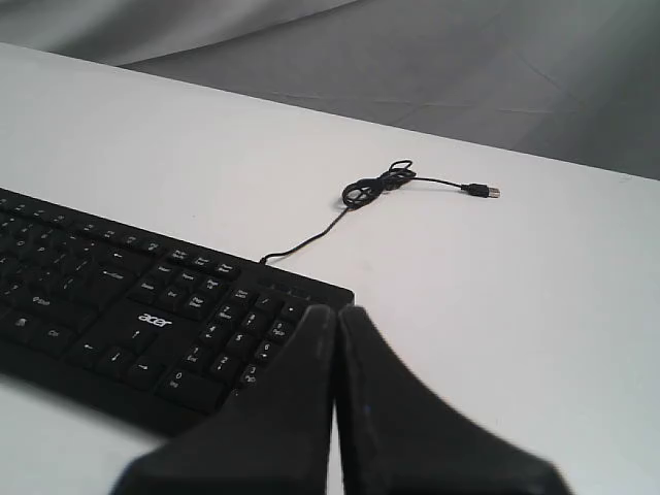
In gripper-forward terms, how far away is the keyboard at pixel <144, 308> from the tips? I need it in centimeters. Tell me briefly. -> The keyboard at pixel <144, 308> is 19.6 cm ahead.
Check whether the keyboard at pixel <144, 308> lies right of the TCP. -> No
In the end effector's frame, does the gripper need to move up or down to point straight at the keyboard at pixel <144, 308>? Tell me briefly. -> Shift down.
